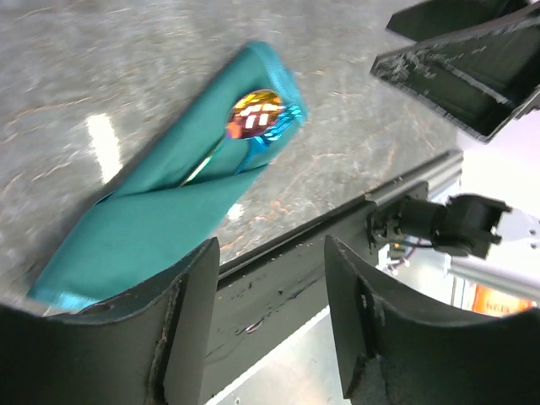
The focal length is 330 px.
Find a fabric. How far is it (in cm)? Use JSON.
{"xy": [137, 231], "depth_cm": 23.1}
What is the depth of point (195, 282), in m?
0.10
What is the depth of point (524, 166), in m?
0.67
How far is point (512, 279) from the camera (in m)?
0.74
